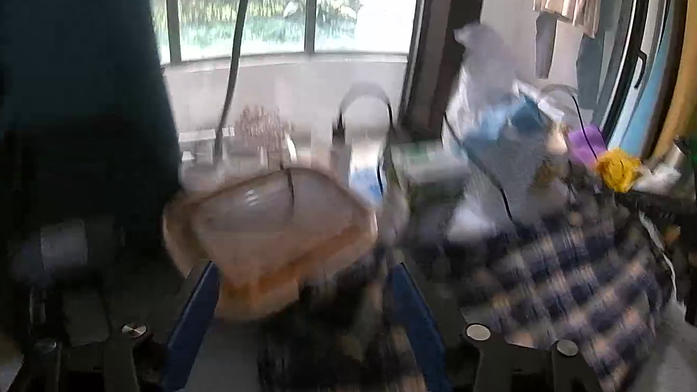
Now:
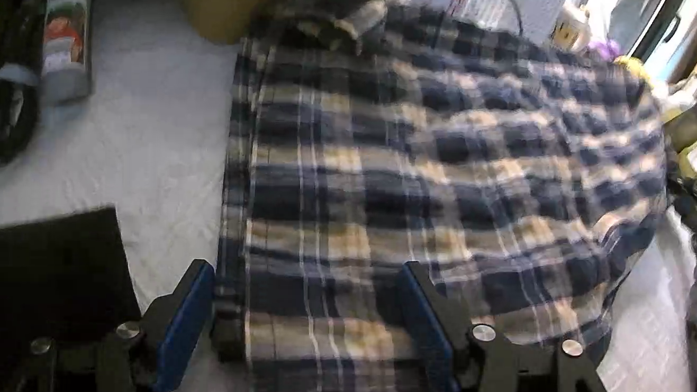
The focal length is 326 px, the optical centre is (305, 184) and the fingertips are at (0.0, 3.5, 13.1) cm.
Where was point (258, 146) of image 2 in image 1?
out of view
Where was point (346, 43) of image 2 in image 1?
[352, 356]
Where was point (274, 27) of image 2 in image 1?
[285, 337]
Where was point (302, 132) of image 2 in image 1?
out of view
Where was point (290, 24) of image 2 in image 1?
[299, 333]
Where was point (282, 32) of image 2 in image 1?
[292, 340]
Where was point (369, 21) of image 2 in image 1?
[369, 322]
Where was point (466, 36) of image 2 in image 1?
[457, 261]
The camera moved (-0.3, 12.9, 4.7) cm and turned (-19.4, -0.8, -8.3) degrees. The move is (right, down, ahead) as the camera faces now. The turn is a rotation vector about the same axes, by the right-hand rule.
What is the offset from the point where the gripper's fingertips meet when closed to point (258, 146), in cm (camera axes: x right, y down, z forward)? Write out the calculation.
Match in image 1: out of view, so can't triangulate
Estimated depth ≈ 14.2 cm
Right of the camera = (x − centre x) × depth / focal length = (258 − 305) × 14.2 / 326 = -2.0 cm
Down from the camera = (y − centre y) × depth / focal length = (146 − 184) × 14.2 / 326 = -1.7 cm
Offset = (right, down, depth) − fingertips = (-2.0, -1.7, 14.2) − (0.0, 3.5, 13.1) = (-2.0, -5.2, 1.1) cm
Would the fingertips close on that exact spot? no
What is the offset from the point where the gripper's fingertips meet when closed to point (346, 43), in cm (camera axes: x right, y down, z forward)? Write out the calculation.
Match in image 1: (352, 356)
Lens distortion: too large to triangulate
Estimated depth ≈ 18.9 cm
Right of the camera ≈ 2.6 cm
Down from the camera ≈ -8.8 cm
Offset = (right, down, depth) − fingertips = (2.6, -8.8, 18.9) − (0.0, 3.5, 13.1) = (2.6, -12.3, 5.8) cm
Would the fingertips close on that exact spot? no
